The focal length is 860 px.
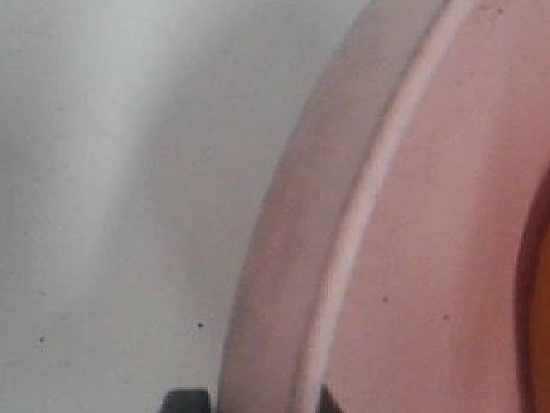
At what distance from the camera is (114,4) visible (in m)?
0.196

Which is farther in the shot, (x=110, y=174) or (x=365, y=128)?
(x=110, y=174)

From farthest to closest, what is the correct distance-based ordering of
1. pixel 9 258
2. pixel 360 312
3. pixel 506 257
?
pixel 9 258, pixel 506 257, pixel 360 312

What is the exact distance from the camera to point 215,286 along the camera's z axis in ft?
0.722

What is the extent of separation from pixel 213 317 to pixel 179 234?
24mm

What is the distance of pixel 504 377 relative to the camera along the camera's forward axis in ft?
0.530

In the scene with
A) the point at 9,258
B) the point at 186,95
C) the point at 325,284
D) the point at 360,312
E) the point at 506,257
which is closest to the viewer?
the point at 325,284

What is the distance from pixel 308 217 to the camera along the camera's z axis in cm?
9.7

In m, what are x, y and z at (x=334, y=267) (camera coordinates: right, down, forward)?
(0.006, 0.006, 0.090)

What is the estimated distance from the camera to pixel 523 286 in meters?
0.164

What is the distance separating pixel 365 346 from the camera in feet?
0.450

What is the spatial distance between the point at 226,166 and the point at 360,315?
92mm

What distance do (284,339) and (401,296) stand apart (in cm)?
5.4

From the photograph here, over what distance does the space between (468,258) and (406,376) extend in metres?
0.024

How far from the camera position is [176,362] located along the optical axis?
0.213 meters

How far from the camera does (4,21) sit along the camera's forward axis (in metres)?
0.179

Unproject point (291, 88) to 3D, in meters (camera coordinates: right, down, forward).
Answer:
(0.004, -0.032, 0.233)

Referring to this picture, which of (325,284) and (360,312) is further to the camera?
(360,312)

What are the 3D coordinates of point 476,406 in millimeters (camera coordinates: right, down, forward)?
(36, 36, 157)

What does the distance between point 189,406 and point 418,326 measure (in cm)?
5.3

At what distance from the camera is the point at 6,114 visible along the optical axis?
0.592 ft

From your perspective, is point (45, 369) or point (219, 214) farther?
point (219, 214)
